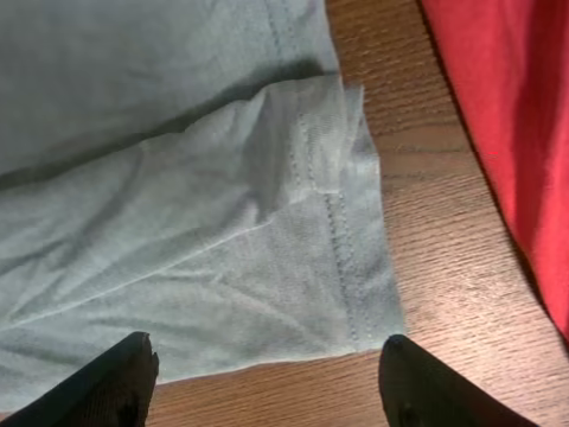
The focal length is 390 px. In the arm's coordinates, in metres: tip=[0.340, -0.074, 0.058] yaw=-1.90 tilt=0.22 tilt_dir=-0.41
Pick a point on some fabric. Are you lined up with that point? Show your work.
Fabric: pixel (545, 58)
Where the gripper would land: (264, 263)
Offset right in the image ≈ 0.097 m
Offset up in the image ≈ 0.080 m
Image right, in the arm's axes = (cos(yaw), sin(yaw)) = (cos(-1.90), sin(-1.90)) = (-0.323, -0.946)
Image up, in the arm's axes = (-sin(yaw), cos(yaw)) = (0.946, -0.323)
Move = offset right * image right + offset up * image up = 0.097 * (-0.323, -0.946) + 0.080 * (0.946, -0.323) = (0.044, -0.118) m
Target = tip + move = (0.340, -0.074) + (0.044, -0.118) = (0.384, -0.192) m
Length of the move = sqrt(0.044^2 + (-0.118)^2) = 0.126 m
Lined up (within 0.02 m)? 0.126 >= 0.02, so no
